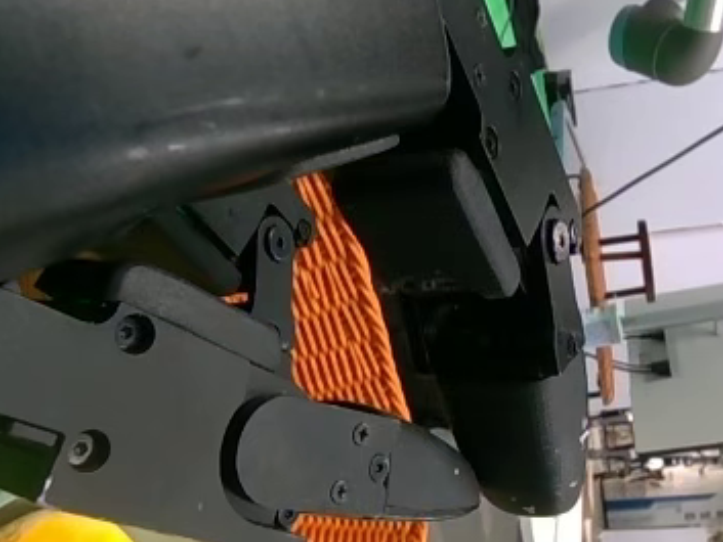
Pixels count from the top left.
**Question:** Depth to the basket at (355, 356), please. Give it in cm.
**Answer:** roughly 45.6 cm

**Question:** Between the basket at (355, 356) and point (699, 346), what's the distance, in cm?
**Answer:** roughly 111.7 cm

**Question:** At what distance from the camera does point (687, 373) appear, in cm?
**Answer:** roughly 133.9 cm

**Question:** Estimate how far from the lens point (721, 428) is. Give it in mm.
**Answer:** roughly 1195 mm

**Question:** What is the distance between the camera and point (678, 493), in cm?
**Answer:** roughly 511.6 cm

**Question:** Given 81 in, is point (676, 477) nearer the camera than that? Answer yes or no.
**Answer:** no

